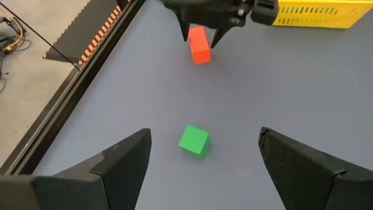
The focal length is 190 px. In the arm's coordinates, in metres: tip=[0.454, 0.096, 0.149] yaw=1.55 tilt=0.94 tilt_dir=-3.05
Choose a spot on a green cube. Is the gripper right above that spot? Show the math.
Green cube: pixel (193, 140)
Going straight down, the gripper lands at: (214, 188)
Gap right in the image ≈ -0.021 m
Gap up in the image ≈ 0.050 m
Image right, in the arm's axes = (cos(yaw), sin(yaw)) = (cos(1.55), sin(1.55)) = (0.021, 1.000)
Image up, in the arm's axes = (-sin(yaw), cos(yaw)) = (-1.000, 0.021)
Move = gap right × image right + gap up × image up = -0.021 × (0.021, 1.000) + 0.050 × (-1.000, 0.021) = (-0.050, -0.020) m
Target = tip + move = (0.454, 0.096) + (-0.050, -0.020) = (0.404, 0.076) m
Distance to move = √((-0.050)² + (-0.020)²) = 0.054 m
Lined up (within 0.02 m)? 0.054 ≥ 0.02, so no
